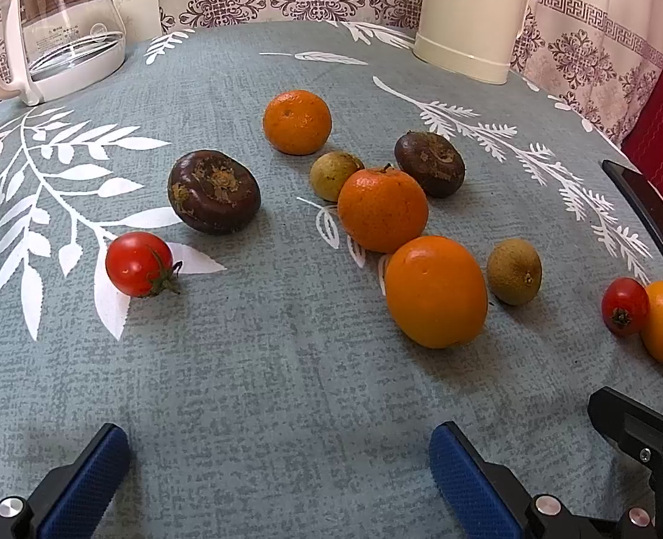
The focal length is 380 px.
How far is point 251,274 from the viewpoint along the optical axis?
150 mm

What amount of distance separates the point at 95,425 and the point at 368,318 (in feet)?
0.347

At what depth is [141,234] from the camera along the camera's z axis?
13.3 centimetres

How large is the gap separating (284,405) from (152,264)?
0.233ft

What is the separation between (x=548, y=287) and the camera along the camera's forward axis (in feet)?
0.538

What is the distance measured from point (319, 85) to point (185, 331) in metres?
0.244

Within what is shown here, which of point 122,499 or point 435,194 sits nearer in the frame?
point 122,499

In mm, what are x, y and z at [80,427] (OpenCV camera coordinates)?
(-82, 51, 96)

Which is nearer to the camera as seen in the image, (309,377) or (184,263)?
(309,377)

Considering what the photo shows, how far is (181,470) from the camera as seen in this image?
93 mm

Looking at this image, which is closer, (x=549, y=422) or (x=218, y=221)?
(x=549, y=422)

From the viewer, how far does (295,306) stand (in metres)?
0.141

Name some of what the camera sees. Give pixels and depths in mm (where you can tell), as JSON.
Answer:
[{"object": "stemmed mandarin", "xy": [382, 209], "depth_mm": 149}, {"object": "big orange", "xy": [437, 291], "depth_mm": 119}, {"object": "tabletop", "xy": [256, 363], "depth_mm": 122}, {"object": "glass jug", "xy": [61, 40]}, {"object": "brown kiwi-like fruit", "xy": [515, 273], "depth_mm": 144}, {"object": "small greenish fruit", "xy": [335, 175], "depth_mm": 174}]

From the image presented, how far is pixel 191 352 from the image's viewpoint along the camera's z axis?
12.3 centimetres

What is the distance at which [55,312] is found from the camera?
127 mm

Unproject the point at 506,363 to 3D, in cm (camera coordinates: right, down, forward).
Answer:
(6.9, 3.4, 13.2)

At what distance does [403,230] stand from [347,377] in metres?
0.066

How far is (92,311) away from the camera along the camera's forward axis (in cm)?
12.9
